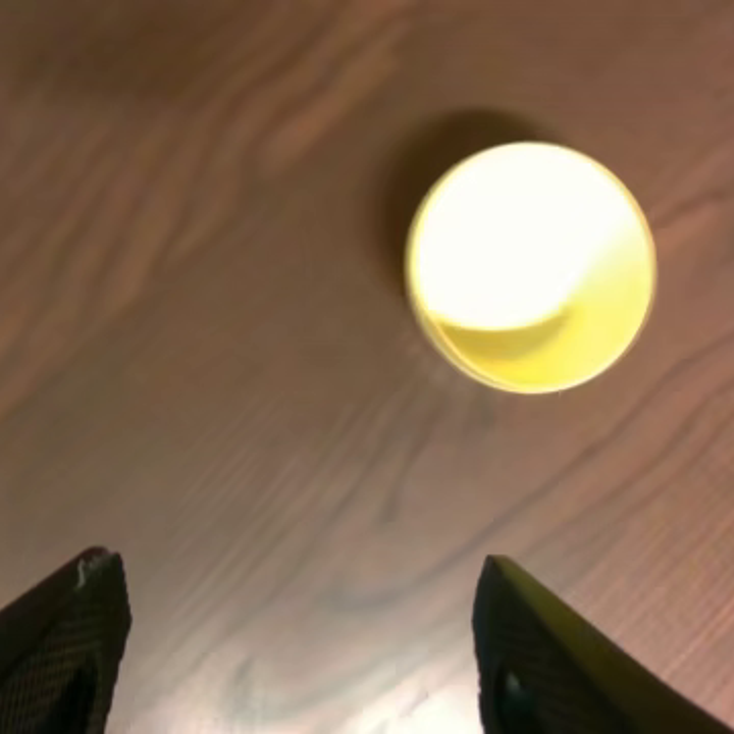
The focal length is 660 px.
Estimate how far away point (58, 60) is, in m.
0.344
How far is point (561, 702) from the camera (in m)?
0.065
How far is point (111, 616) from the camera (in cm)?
9.1
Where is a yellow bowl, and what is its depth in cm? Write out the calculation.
Pixel: (545, 355)
Opposite edges: (531, 143), (531, 392)
Size in the image = 392 - 143 = 249 px
Real size ≈ 12.9 cm
Depth = focal length * real size / size in the image = 660 * 12.9 / 249 = 34.2 cm
